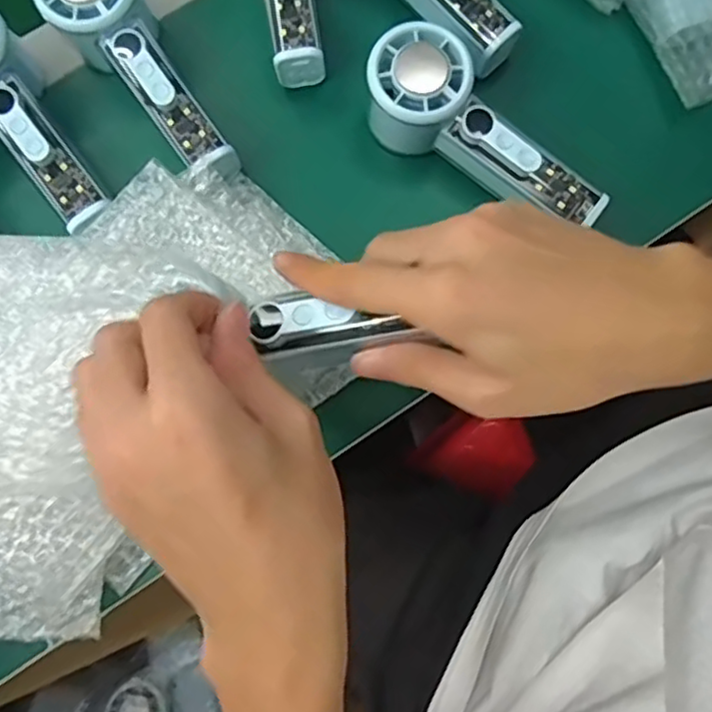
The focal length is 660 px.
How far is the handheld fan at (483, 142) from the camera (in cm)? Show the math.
Endpoints: (398, 25), (589, 225)
True size ≈ 16.3 cm
Size in the image = √((589 − 398)² + (225 − 25)²) = 277 px
Depth = focal length × true size ÷ size in the image = 660 × 16.3 ÷ 277 = 38.8 cm
